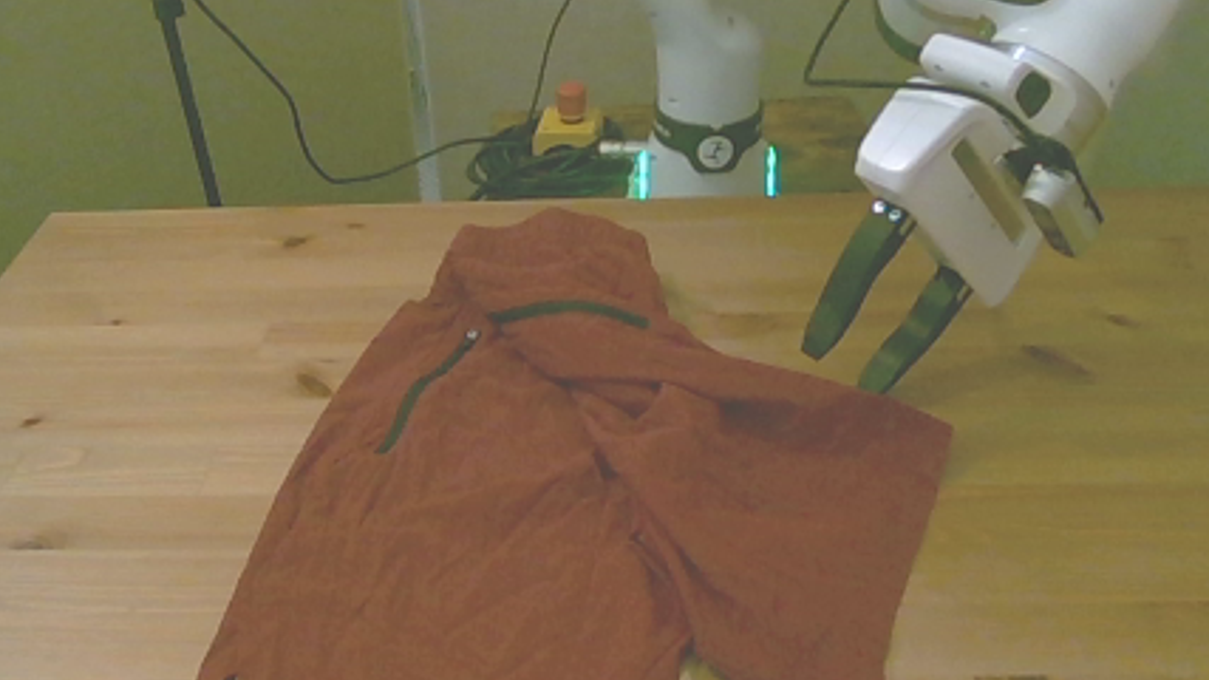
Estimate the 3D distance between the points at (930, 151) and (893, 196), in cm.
4.0
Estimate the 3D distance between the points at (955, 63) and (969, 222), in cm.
10.1
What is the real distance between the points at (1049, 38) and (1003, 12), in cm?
3.2
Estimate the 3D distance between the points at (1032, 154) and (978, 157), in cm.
3.7
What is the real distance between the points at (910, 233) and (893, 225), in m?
0.018
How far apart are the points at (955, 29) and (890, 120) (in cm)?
14.0
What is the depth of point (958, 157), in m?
0.632
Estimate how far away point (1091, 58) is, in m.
0.643
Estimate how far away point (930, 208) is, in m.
0.637
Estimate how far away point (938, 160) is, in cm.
62.0
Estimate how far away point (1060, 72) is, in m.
0.642
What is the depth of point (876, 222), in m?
0.647
